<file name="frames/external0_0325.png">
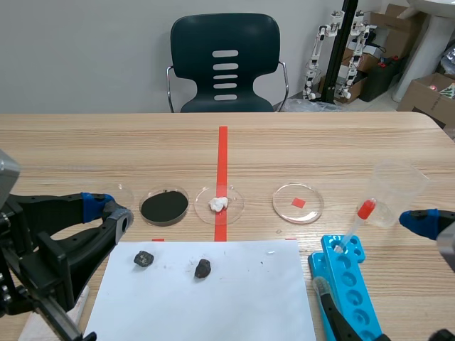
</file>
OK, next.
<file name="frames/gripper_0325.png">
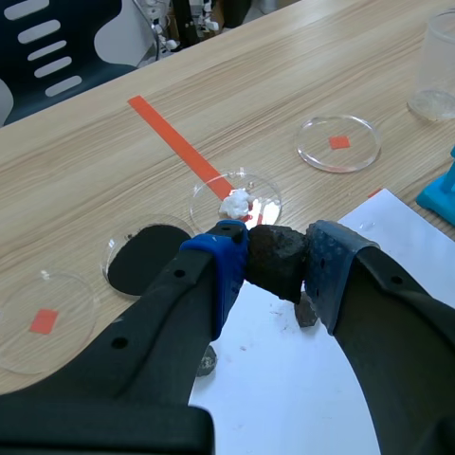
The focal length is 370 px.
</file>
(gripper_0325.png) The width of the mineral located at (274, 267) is 0.9 inches.
